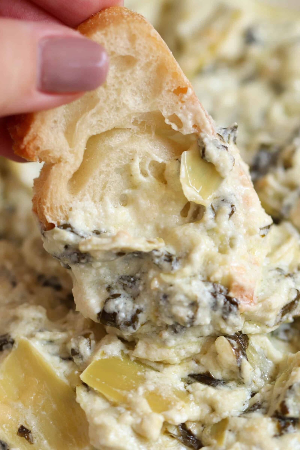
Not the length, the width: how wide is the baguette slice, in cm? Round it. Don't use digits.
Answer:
four centimetres
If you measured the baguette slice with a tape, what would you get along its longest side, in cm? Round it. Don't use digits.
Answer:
seven centimetres
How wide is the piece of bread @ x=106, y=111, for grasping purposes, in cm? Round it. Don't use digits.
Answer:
four centimetres
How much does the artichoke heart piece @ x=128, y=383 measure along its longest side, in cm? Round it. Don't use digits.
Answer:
two centimetres
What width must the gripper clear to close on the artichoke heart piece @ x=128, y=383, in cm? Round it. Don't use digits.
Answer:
one centimetre
